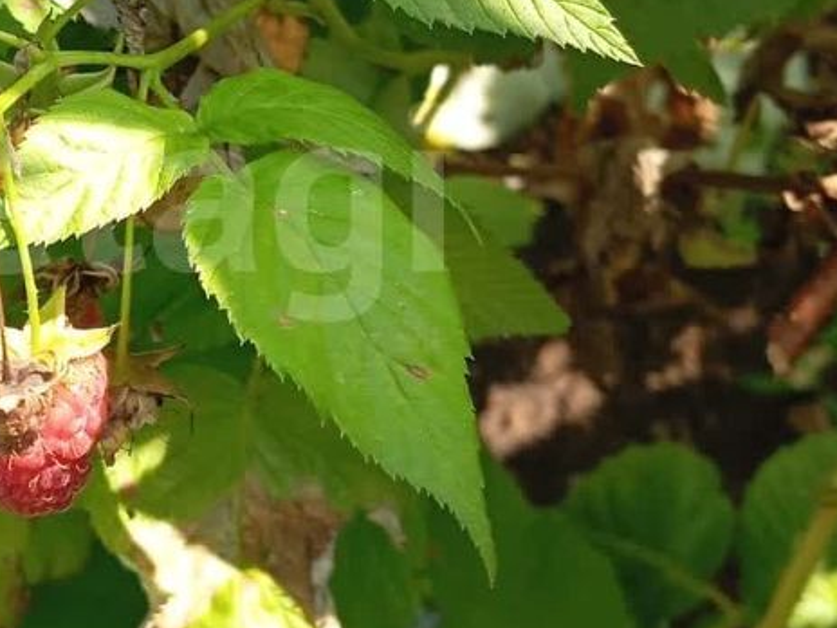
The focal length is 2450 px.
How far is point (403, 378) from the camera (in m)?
0.27
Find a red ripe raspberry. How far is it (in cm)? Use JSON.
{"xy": [31, 426], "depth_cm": 27.4}
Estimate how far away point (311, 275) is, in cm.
27.4
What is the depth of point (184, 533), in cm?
35.0
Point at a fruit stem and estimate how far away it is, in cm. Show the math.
Position in the image: (128, 258)
Opposite edges: (121, 367), (147, 71)
Apparent size = √((147 - 121)² + (367 - 71)²) = 297 px
Actual size ≈ 3.5 cm
Depth = focal length × actual size / apparent size = 2450 × 3.5 / 297 = 28.9 cm
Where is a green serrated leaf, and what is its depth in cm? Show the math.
Position in the image: (347, 314)
Opposite edges: (239, 174), (491, 567)
Apparent size = √((491 - 239)² + (567 - 174)²) = 467 px
Actual size ≈ 5.2 cm
Depth = focal length × actual size / apparent size = 2450 × 5.2 / 467 = 27.3 cm
